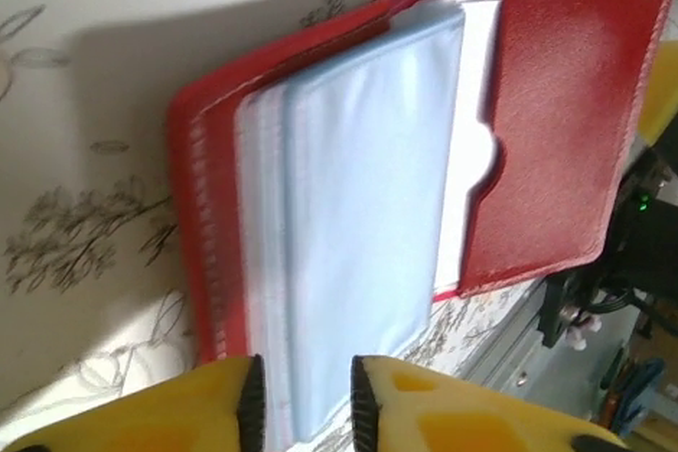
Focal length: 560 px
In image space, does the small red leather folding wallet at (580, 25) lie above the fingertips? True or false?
true
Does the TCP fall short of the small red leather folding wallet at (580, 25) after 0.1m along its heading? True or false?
false
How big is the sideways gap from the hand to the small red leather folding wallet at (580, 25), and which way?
right 0.069m
